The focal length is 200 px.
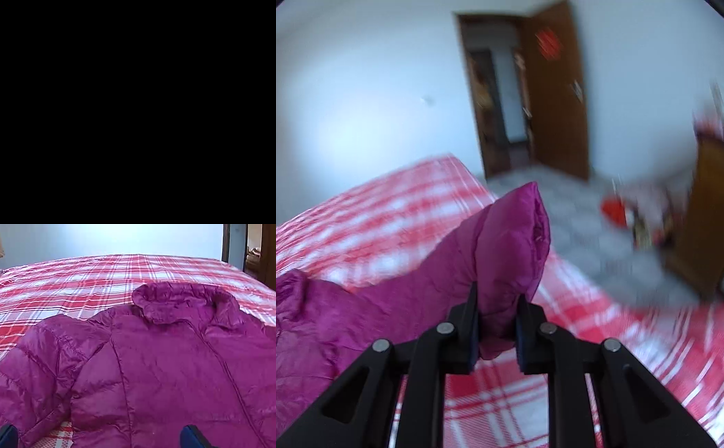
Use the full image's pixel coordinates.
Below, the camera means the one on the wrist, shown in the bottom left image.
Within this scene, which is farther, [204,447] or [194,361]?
[194,361]

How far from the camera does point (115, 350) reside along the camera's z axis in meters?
0.250

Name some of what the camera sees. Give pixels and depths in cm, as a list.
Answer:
- jacket [175,378]: 22.2 cm

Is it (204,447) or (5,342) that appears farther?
(5,342)

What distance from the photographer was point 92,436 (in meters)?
0.161

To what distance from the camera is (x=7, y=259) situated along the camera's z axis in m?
1.822

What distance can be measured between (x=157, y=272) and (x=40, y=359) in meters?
0.641

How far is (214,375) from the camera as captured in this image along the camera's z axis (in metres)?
0.241

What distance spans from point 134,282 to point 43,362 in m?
0.465

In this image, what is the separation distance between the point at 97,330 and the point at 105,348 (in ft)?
0.157

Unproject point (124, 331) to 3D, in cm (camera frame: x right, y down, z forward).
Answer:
(-2.1, -0.7, 31.6)

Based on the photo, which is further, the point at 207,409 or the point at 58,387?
the point at 58,387

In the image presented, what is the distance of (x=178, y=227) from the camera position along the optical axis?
192.1cm

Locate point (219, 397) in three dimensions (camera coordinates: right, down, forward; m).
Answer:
(0.097, 0.066, 0.205)

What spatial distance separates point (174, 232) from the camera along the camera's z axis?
1950 millimetres

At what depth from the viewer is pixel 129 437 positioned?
0.156 m

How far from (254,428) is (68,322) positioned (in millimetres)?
297

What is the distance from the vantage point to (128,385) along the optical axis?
0.201 meters
